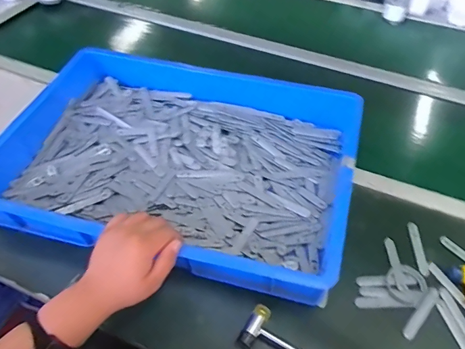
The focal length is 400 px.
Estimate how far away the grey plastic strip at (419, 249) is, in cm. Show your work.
Endpoints: (410, 222), (426, 276)
True size ≈ 9.4 cm
Size in the image = √((426 - 410)² + (276 - 222)²) = 56 px
Distance from the camera = focal length × true size / size in the image = 400 × 9.4 / 56 = 67.1 cm
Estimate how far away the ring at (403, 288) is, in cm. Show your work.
Endpoints: (386, 273), (422, 296)
True size ≈ 6.7 cm
Size in the image = √((422 - 386)² + (296 - 273)²) = 43 px
Distance from the camera = focal length × true size / size in the image = 400 × 6.7 / 43 = 62.3 cm
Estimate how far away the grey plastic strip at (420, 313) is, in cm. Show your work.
Endpoints: (436, 288), (405, 338)
True size ≈ 8.7 cm
Size in the image = √((436 - 405)² + (338 - 288)²) = 59 px
Distance from the camera = focal length × true size / size in the image = 400 × 8.7 / 59 = 59.0 cm
